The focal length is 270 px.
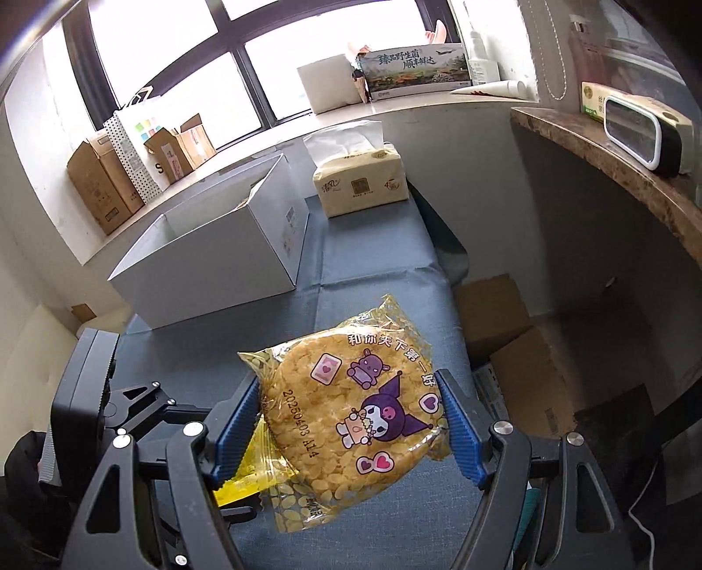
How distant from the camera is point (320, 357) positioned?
110 mm

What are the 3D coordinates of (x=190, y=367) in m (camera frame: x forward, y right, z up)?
(0.284, -0.191, -0.078)

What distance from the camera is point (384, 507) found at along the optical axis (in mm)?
141

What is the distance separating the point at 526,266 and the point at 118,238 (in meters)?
1.188

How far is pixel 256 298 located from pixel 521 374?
58.5 centimetres

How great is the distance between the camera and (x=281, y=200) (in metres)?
0.330

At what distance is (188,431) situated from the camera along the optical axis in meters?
0.069

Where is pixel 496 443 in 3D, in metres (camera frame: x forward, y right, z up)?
(0.066, 0.046, -0.043)

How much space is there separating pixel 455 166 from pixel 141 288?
1.931ft

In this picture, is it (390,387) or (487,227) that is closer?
(390,387)

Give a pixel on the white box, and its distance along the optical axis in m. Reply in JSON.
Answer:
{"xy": [210, 258], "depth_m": 0.278}

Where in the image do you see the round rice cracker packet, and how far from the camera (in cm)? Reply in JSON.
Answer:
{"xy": [355, 412], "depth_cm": 9.6}

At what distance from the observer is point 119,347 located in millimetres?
378

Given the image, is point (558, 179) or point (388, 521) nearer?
point (388, 521)

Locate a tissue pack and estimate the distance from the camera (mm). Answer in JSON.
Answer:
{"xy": [359, 187], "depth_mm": 375}

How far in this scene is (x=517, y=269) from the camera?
2.066 ft

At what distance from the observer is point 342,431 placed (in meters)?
0.092

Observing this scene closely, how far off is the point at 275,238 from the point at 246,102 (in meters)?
0.933

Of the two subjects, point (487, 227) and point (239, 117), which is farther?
point (239, 117)

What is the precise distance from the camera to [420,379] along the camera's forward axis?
0.100 m
